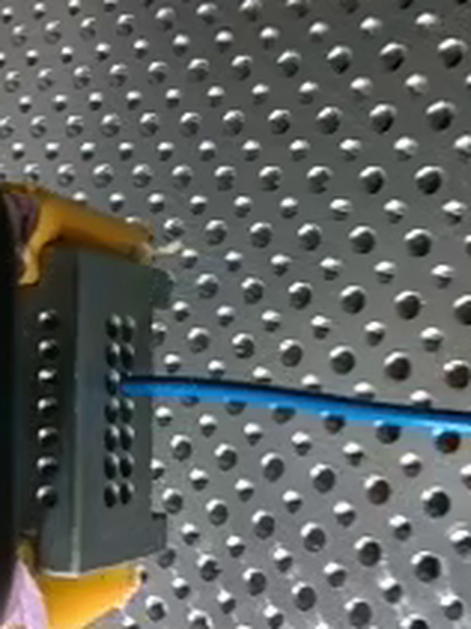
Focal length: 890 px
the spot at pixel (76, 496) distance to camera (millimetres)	112
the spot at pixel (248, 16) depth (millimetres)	343
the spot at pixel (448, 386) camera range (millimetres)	278
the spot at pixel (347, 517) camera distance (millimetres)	293
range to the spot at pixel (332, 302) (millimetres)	303
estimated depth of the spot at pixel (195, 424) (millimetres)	326
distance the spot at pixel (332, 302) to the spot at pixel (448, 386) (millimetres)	50
